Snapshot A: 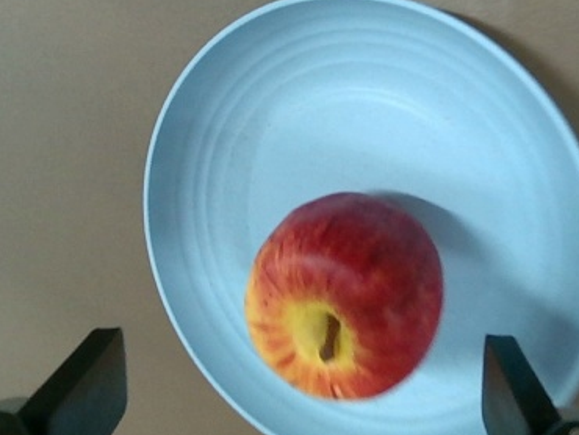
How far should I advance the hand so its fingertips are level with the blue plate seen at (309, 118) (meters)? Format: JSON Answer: {"answer_m": 0.102}
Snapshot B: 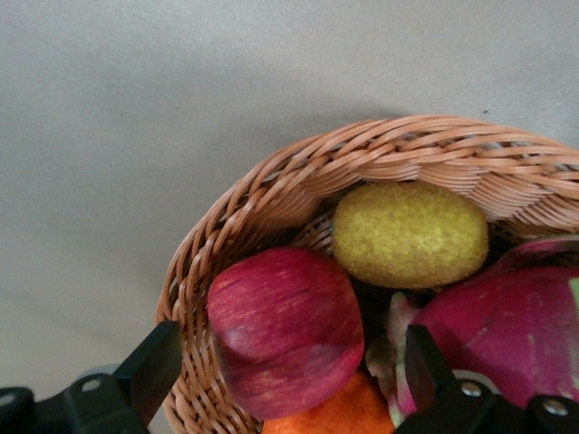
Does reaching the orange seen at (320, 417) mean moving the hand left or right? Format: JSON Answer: {"answer": "right"}
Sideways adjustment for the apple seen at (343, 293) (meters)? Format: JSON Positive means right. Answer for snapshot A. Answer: {"right_m": 0.011}
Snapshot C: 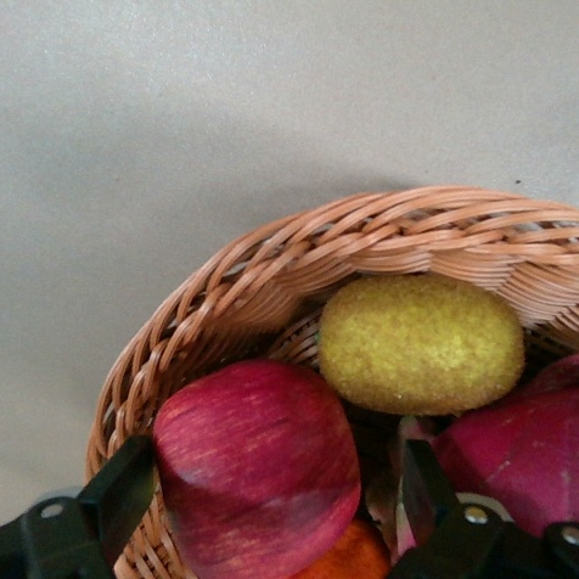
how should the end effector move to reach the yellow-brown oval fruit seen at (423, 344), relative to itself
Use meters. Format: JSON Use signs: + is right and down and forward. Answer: {"right_m": 0.044, "down_m": -0.049, "forward_m": -0.021}
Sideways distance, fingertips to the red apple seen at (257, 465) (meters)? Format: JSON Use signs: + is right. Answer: {"right_m": -0.004}
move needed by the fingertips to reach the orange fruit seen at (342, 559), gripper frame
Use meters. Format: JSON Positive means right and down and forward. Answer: {"right_m": 0.023, "down_m": 0.036, "forward_m": 0.003}
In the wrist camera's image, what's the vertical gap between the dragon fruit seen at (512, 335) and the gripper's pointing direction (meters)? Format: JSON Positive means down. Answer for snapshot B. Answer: {"down_m": -0.021}
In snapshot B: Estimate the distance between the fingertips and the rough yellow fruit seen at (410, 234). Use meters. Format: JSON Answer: {"answer_m": 0.070}
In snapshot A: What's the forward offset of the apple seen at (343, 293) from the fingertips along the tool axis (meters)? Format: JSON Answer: {"answer_m": 0.034}
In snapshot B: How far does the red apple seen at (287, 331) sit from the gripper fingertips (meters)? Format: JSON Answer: {"answer_m": 0.023}
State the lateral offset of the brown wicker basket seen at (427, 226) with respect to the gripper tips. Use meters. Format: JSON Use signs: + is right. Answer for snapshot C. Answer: {"right_m": 0.045}
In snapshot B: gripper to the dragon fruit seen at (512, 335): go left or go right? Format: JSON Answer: {"answer": "right"}
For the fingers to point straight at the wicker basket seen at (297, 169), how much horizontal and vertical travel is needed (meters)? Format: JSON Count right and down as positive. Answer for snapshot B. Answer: {"right_m": 0.002, "down_m": -0.076}
